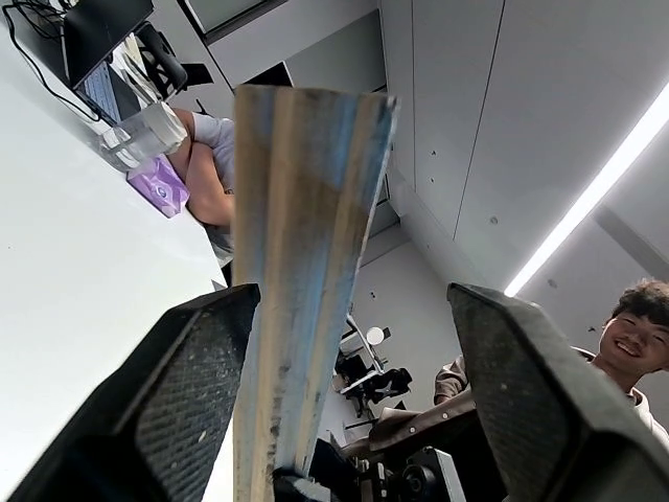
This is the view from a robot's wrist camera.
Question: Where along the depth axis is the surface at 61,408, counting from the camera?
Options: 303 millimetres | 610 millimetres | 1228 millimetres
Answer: 303 millimetres

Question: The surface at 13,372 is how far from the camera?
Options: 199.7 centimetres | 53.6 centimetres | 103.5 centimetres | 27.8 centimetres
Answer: 27.8 centimetres

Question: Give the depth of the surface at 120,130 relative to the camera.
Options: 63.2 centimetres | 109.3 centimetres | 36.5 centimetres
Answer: 63.2 centimetres

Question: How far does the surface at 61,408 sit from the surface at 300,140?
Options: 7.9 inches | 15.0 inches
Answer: 15.0 inches

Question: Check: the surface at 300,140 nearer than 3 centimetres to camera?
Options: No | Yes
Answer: No

